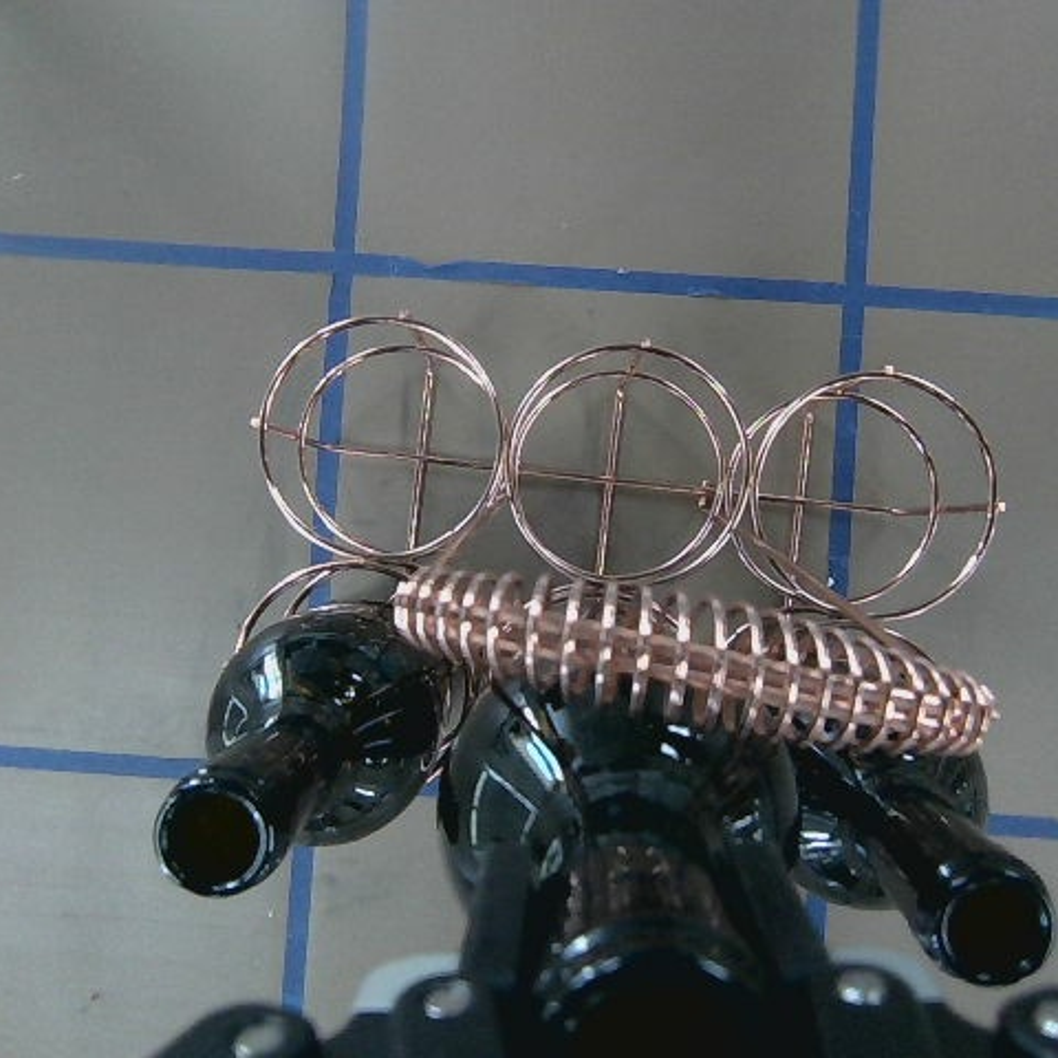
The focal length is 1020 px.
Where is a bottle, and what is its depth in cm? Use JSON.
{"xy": [333, 717], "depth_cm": 28.2}
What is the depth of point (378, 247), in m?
0.47
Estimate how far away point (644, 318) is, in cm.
47.1
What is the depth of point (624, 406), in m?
0.47
